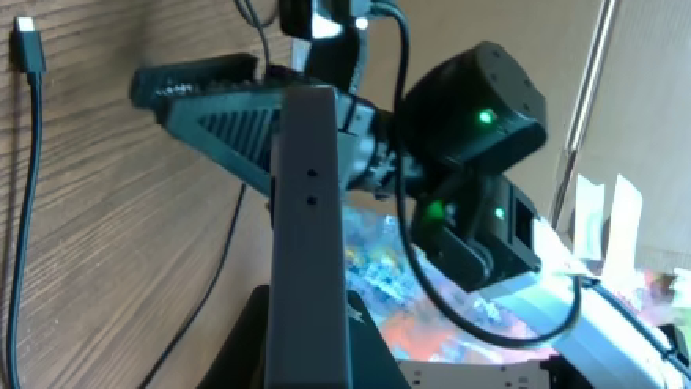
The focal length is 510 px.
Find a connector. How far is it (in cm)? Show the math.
Position in the image: (27, 46)
Edge pixels: (28, 18), (28, 74)
Span in the image = 74 − 18 = 56 px
Actual span ≈ 2.8 cm
Depth = focal length × actual span ÷ span in the image = 510 × 2.8 ÷ 56 = 25.5 cm
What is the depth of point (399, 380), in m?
0.062
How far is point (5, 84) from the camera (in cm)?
24.7
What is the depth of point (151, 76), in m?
0.281
